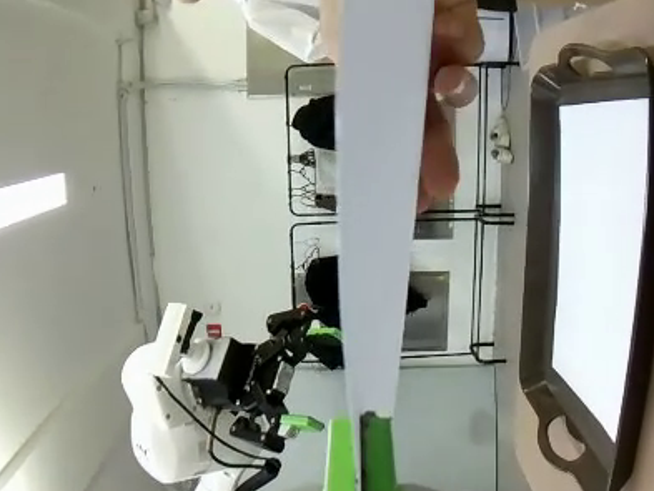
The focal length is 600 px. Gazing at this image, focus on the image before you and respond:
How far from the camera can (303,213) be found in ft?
14.491

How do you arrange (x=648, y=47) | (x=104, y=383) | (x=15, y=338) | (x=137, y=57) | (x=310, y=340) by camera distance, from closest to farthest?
1. (x=648, y=47)
2. (x=310, y=340)
3. (x=15, y=338)
4. (x=104, y=383)
5. (x=137, y=57)

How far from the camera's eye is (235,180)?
14.358ft

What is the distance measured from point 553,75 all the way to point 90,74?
3.453 m

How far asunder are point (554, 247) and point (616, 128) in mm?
200

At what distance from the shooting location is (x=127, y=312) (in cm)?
409.0

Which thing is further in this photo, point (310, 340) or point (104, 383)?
point (104, 383)

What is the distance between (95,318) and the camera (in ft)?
11.564

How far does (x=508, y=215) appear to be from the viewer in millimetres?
4215

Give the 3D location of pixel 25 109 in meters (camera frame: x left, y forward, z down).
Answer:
(1.499, 2.683, -0.686)

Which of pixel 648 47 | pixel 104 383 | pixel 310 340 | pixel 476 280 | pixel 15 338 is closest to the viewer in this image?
pixel 648 47

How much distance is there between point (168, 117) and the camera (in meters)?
4.267

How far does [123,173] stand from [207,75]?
0.920 metres

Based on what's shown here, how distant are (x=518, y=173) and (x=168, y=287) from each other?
277.9cm

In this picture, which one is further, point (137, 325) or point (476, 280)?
point (476, 280)

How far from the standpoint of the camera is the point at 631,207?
454mm

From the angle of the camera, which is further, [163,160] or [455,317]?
[455,317]

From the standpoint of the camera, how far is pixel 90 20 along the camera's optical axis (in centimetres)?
338.0

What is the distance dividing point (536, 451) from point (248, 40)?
12.672 ft

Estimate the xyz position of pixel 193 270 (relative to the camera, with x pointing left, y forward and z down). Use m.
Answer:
(1.037, 4.600, 0.189)

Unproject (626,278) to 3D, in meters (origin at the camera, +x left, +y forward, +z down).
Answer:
(-0.254, 0.467, 0.027)

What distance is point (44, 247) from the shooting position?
288.8 cm

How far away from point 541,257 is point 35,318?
2734 mm
